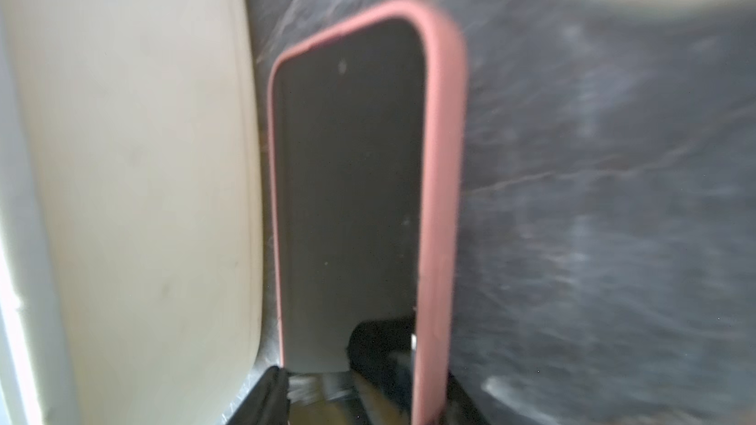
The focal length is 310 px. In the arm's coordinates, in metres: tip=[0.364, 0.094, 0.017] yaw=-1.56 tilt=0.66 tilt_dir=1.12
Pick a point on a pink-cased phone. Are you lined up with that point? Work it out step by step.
Pink-cased phone: pixel (349, 194)
Where the gripper would land if lowered straight down: (361, 379)
Gap right in the picture ≈ -0.006 m
Gap up in the picture ≈ 0.054 m
Picture right, in the arm's axes = (cos(yaw), sin(yaw)) = (cos(-1.56), sin(-1.56)) = (0.011, -1.000)
Picture up, in the arm's axes = (-sin(yaw), cos(yaw)) = (1.000, 0.011)
Move = gap right * picture right + gap up * picture up = -0.006 * (0.011, -1.000) + 0.054 * (1.000, 0.011) = (0.054, 0.007) m
Target = tip + move = (0.364, 0.094) + (0.054, 0.007) = (0.418, 0.101) m
Distance to move = sqrt(0.054^2 + 0.007^2) = 0.054 m
Lined up (within 0.02 m)? 0.054 >= 0.02, so no
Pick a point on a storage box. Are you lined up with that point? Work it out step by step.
Storage box: pixel (126, 169)
Where the gripper would land if lowered straight down: (361, 379)
Gap right in the picture ≈ -0.045 m
Gap up in the picture ≈ 0.061 m
Picture right, in the arm's axes = (cos(yaw), sin(yaw)) = (cos(-1.56), sin(-1.56)) = (0.011, -1.000)
Picture up, in the arm's axes = (-sin(yaw), cos(yaw)) = (1.000, 0.011)
Move = gap right * picture right + gap up * picture up = -0.045 * (0.011, -1.000) + 0.061 * (1.000, 0.011) = (0.061, 0.046) m
Target = tip + move = (0.364, 0.094) + (0.061, 0.046) = (0.425, 0.140) m
Distance to move = sqrt(0.061^2 + 0.046^2) = 0.076 m
Lined up (within 0.02 m)? 0.076 >= 0.02, so no
